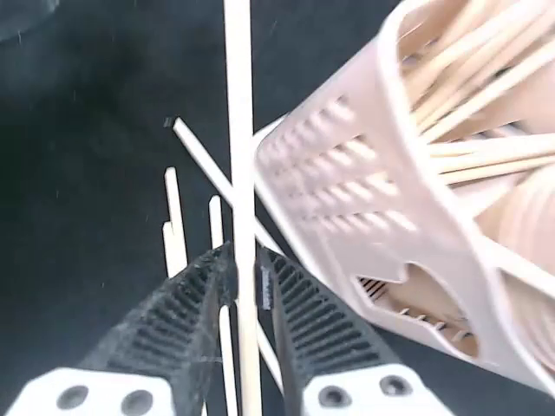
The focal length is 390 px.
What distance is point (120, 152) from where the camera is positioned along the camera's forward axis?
237mm

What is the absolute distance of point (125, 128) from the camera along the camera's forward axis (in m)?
0.239

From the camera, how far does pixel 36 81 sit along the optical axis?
226 mm

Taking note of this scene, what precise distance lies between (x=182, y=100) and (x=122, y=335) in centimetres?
18.9

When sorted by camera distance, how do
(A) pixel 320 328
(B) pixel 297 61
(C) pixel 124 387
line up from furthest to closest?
1. (B) pixel 297 61
2. (A) pixel 320 328
3. (C) pixel 124 387

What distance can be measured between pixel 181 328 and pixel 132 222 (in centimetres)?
15.7

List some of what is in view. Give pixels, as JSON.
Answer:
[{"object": "single chopstick", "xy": [238, 130]}]

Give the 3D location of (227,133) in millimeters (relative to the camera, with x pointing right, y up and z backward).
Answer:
(-29, 45, -257)

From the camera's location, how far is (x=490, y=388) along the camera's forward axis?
0.315 m

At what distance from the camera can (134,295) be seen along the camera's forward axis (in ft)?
0.770

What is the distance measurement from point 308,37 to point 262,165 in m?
0.101

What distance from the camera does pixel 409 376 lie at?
7.9cm

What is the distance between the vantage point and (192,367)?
0.284 feet

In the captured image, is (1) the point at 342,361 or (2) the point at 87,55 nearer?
(1) the point at 342,361

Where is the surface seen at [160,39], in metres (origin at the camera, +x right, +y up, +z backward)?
(-0.070, 0.102, -0.248)

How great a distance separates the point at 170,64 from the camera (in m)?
0.249

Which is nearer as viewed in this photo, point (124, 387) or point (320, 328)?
point (124, 387)

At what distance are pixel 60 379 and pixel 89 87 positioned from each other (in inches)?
7.90
